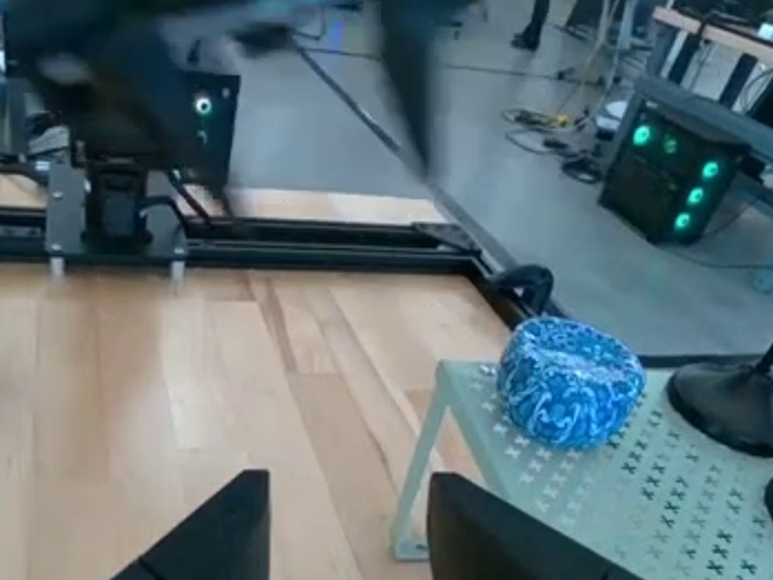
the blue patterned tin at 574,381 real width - 60 millimetres
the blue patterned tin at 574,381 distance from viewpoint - 307 millimetres
